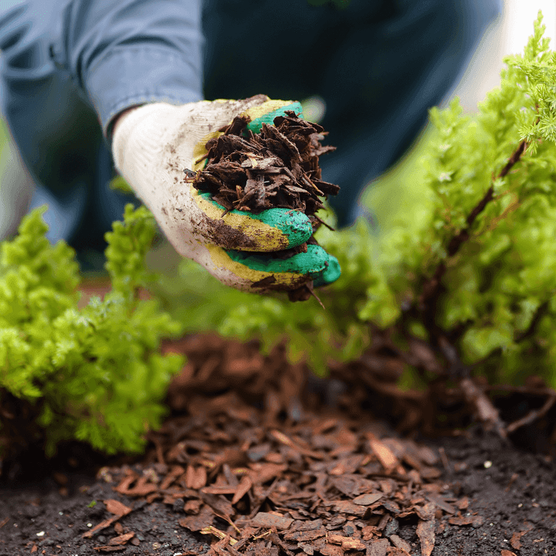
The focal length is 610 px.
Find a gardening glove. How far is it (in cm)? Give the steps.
Pixel: (195, 211)
Edge pixels: (133, 109), (297, 286)
Size in the image = sqrt((297 - 133)^2 + (286 - 109)^2) = 241 px
True size ≈ 15.3 cm
Depth = focal length * true size / size in the image = 610 * 15.3 / 241 = 38.7 cm
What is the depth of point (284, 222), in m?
0.349
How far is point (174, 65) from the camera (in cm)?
47.2
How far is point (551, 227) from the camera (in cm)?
53.7
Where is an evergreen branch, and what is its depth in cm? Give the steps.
Pixel: (454, 248)
Edge pixels: (422, 319), (524, 140)
Size in the image = sqrt((524 - 422)^2 + (319 - 140)^2) = 206 px
True size ≈ 16.5 cm
Depth = focal length * true size / size in the image = 610 * 16.5 / 206 = 48.9 cm
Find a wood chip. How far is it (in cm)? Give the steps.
Pixel: (271, 520)
Edge pixels: (251, 519), (292, 522)
Size in the image = sqrt((292 - 251)^2 + (522 - 519)^2) = 41 px
True size ≈ 2.6 cm
Depth = focal length * true size / size in the image = 610 * 2.6 / 41 = 38.7 cm
